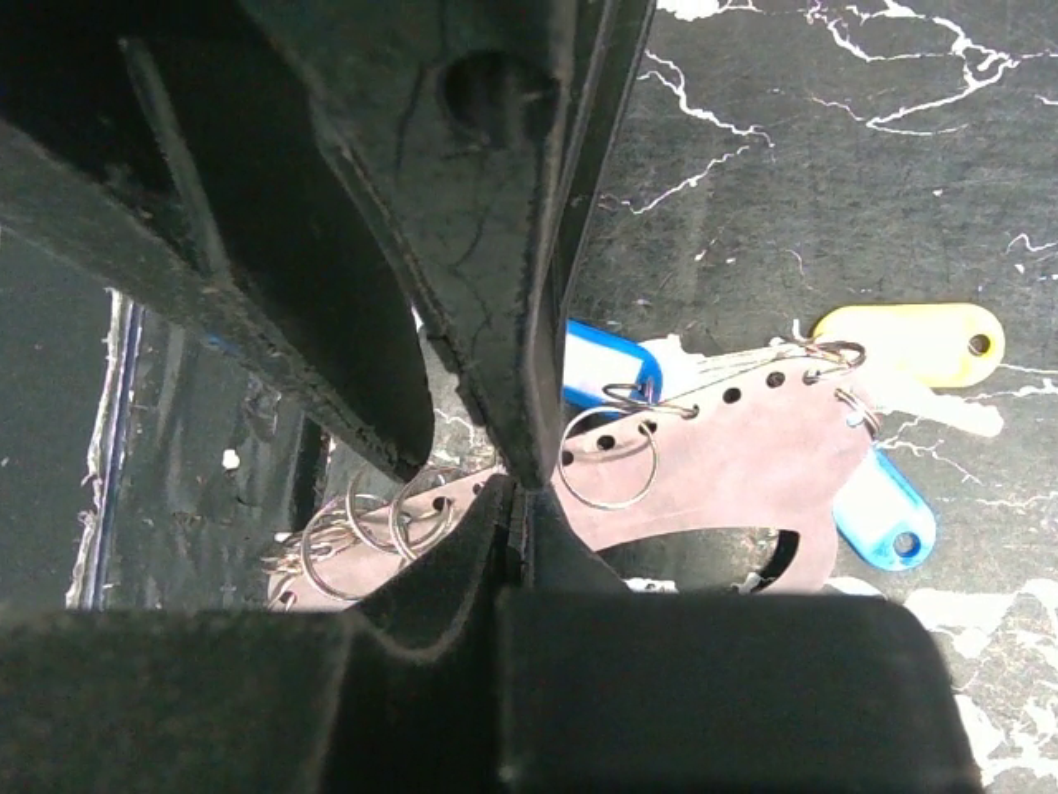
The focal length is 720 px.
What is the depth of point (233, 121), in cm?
7.7
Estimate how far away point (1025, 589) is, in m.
0.188
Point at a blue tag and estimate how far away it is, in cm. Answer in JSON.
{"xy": [885, 520], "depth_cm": 18.6}
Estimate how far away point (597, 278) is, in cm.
20.6
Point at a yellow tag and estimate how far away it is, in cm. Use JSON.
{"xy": [939, 339], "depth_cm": 19.2}
